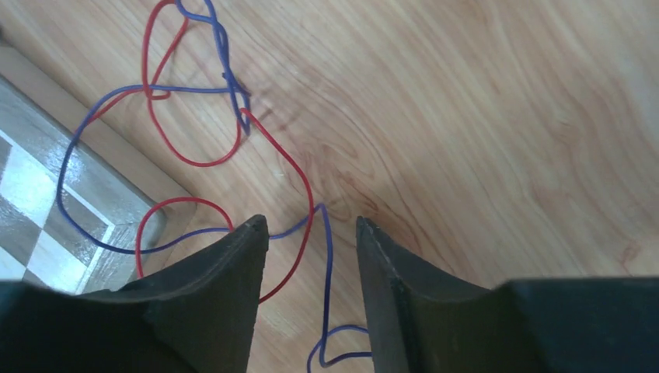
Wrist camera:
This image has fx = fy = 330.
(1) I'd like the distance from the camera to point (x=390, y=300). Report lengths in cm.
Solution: 8
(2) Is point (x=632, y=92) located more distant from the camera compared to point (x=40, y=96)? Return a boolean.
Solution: False
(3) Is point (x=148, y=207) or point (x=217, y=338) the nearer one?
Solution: point (x=217, y=338)
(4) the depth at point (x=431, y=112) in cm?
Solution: 13
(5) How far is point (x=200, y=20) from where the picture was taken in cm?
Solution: 15
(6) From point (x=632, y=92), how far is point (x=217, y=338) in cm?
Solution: 15
